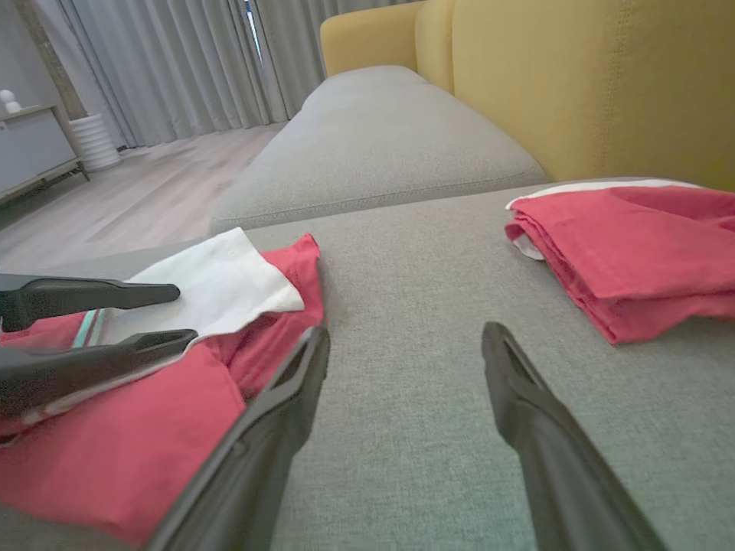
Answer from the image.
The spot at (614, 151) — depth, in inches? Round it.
20 inches
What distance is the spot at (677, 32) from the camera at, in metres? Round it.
0.41 metres
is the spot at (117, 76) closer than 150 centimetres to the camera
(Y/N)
N
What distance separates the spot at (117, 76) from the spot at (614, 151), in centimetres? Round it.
406 centimetres
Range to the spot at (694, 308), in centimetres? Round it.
17 centimetres
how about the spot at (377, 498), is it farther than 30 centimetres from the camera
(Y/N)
N
